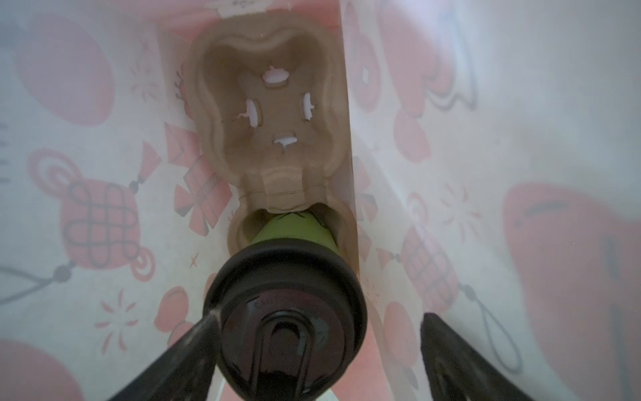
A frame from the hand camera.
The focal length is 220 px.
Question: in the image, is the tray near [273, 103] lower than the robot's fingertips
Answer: No.

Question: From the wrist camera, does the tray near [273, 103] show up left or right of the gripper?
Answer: Pretty sure it's left.

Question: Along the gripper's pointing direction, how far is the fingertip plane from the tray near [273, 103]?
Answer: 12.4 centimeters from the fingertips.

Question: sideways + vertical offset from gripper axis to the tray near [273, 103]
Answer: Shift 3.8 centimeters left and 7.2 centimeters up.

